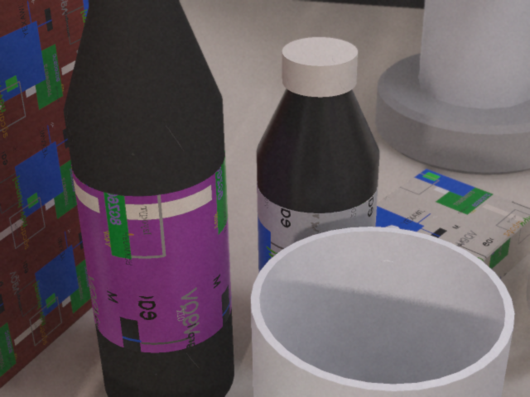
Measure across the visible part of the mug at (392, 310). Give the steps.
Physical size ≈ 8.9 cm
Edge pixels: (251, 310), (513, 310)
Apparent size = 513 - 251 = 262 px
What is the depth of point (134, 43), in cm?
29.9
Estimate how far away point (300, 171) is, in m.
0.35
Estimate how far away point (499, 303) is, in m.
0.31
